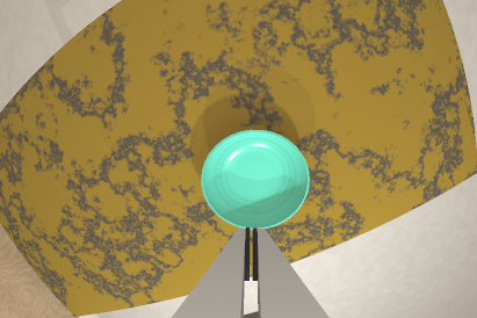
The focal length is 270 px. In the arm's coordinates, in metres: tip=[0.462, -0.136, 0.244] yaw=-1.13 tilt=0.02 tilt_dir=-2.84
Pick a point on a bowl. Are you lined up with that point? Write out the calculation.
Bowl: pixel (255, 179)
Spot straight below the gripper: (252, 116)
Error right in the image ~ 0.005 m
Error up in the image ~ -0.093 m
Image right, in the arm's axes = (cos(yaw), sin(yaw)) = (cos(-1.13), sin(-1.13)) = (0.427, -0.904)
Image up, in the arm's axes = (-sin(yaw), cos(yaw)) = (0.904, 0.427)
Move = error right * image right + error up * image up = 0.005 * (0.427, -0.904) + (-0.093) * (0.904, 0.427) = (-0.082, -0.044) m
Target = tip + move = (0.462, -0.136) + (-0.082, -0.044) = (0.380, -0.180) m
Length of the move = sqrt((-0.082)**2 + (-0.044)**2) = 0.093 m
Lined up (within 0.02 m)? 0.093 >= 0.02, so no
